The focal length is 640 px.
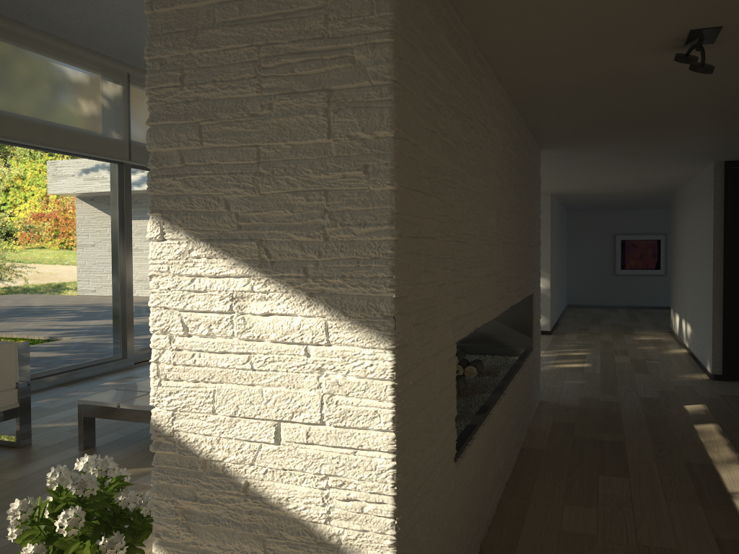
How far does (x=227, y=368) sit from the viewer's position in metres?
1.64

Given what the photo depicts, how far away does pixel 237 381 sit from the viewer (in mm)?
1628

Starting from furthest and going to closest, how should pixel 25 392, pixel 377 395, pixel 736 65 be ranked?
pixel 25 392, pixel 736 65, pixel 377 395

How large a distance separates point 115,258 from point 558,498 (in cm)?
490

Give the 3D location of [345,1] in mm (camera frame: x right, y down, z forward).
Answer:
(-57, -627, 1498)

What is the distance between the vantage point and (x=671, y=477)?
10.8ft

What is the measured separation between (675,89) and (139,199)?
17.7 ft

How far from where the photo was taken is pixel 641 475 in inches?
132

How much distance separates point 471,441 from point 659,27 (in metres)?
1.62

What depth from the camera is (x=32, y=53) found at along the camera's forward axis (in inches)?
210

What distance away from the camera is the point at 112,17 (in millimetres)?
5102

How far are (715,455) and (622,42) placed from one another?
2.52 m

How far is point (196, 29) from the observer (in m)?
1.65

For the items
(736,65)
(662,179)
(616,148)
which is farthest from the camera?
(662,179)

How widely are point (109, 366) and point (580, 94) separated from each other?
503 centimetres

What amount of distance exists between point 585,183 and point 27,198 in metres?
5.83

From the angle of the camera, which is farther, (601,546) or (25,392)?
(25,392)

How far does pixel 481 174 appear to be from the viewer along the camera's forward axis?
8.22 feet

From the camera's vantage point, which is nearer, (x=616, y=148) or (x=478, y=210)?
(x=478, y=210)

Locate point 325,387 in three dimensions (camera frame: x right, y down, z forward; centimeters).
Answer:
(-11, 29, 154)

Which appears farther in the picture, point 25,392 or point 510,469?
point 25,392

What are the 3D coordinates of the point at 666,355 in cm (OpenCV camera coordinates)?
(327, 96, 705)

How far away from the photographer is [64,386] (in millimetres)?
5646
